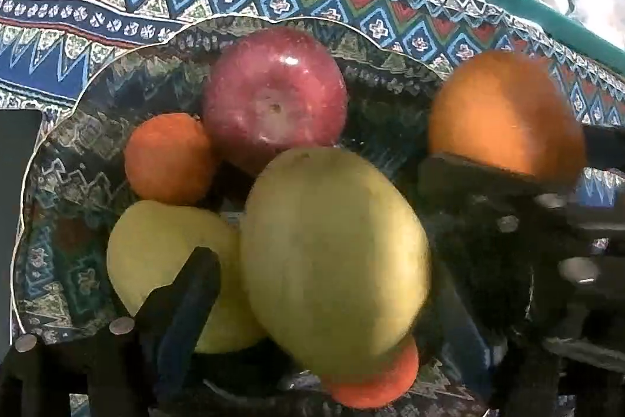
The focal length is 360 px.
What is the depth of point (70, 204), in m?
0.172
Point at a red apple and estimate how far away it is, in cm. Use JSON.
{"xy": [276, 97], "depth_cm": 15.2}
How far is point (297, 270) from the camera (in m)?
0.088
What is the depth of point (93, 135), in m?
0.187
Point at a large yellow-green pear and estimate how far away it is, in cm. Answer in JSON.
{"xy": [334, 263], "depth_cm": 8.7}
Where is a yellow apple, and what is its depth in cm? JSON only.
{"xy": [163, 250], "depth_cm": 12.3}
